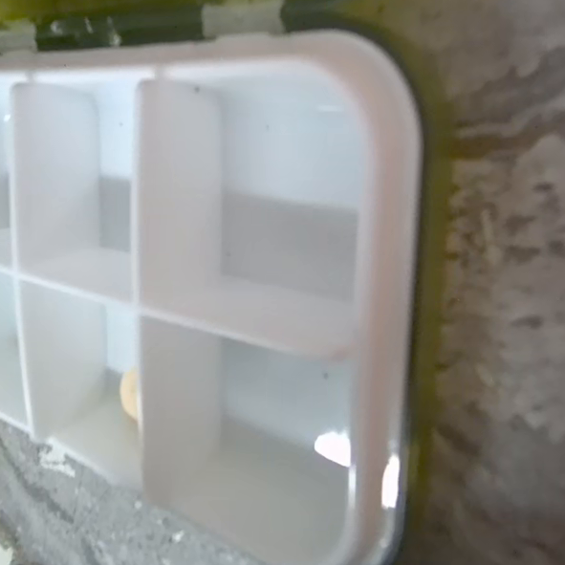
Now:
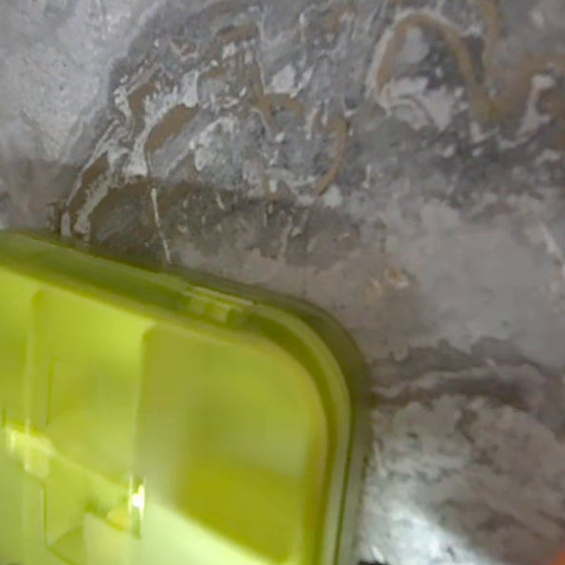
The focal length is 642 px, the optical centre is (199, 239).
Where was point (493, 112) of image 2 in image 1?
out of view
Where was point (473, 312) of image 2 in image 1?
out of view
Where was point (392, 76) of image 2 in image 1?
out of view
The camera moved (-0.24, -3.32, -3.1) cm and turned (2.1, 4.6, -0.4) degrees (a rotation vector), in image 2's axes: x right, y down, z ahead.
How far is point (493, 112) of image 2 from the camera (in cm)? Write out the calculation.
Match in image 1: out of view, so can't triangulate
Depth ≈ 9.4 cm
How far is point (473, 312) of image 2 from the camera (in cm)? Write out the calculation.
Match in image 1: out of view, so can't triangulate
Depth ≈ 9.9 cm
